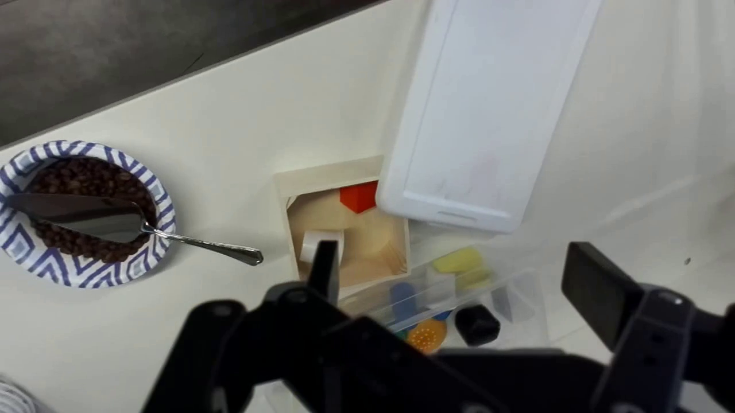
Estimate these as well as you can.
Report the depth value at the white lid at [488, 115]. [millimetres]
Its depth is about 462 mm.
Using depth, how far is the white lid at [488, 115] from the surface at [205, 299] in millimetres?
Best guess: 390 mm.
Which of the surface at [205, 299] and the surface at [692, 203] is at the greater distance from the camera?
That would be the surface at [692, 203].
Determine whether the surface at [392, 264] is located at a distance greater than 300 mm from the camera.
Yes.
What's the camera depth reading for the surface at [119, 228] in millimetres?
The camera is 414 mm from the surface at [119, 228].
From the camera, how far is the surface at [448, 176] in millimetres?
That's 458 mm.
